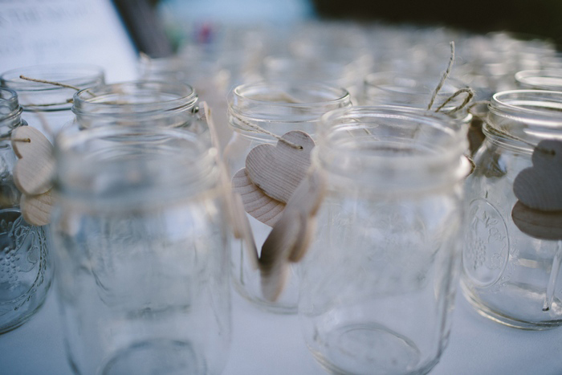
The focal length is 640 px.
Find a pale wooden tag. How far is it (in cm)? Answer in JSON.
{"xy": [232, 197], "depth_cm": 29.8}
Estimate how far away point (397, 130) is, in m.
0.341
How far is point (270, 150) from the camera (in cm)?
33.4
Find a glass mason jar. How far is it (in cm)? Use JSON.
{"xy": [277, 121], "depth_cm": 36.2}
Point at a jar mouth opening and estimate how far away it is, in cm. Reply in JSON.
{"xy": [132, 164], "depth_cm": 30.3}
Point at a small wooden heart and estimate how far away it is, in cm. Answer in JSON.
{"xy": [290, 234], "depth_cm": 29.3}
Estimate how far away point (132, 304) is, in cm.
33.7
